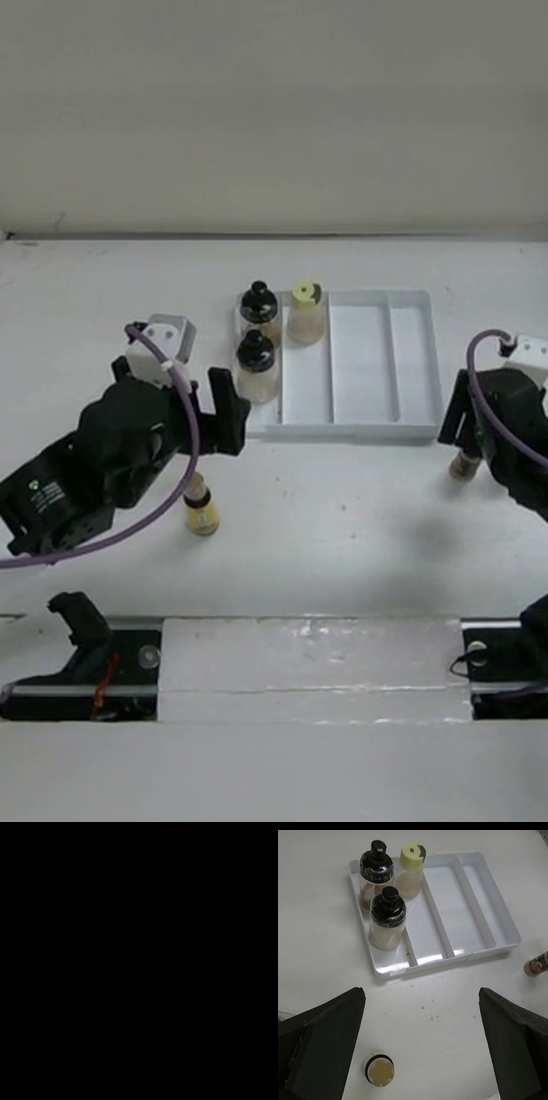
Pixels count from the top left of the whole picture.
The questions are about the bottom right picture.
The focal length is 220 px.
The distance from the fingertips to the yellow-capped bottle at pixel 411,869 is 344 millimeters.
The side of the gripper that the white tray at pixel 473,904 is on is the right.
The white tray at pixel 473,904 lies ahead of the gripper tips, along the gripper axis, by 368 millimeters.
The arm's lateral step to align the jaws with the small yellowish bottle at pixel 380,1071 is 47 millimeters to the left.
